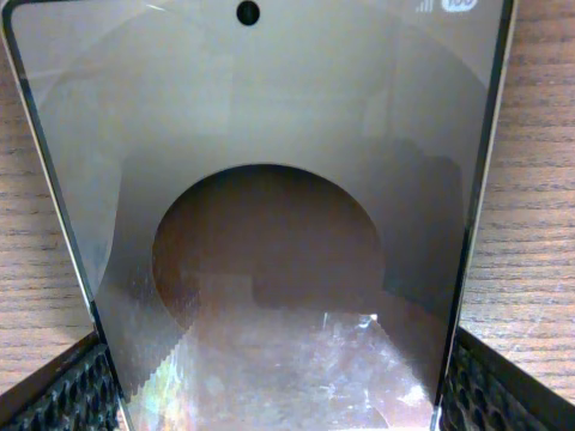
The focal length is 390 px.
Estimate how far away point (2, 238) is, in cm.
8.4
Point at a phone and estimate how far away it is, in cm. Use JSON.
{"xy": [264, 129], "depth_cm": 6.5}
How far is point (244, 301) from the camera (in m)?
0.081
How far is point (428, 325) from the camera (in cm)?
7.9
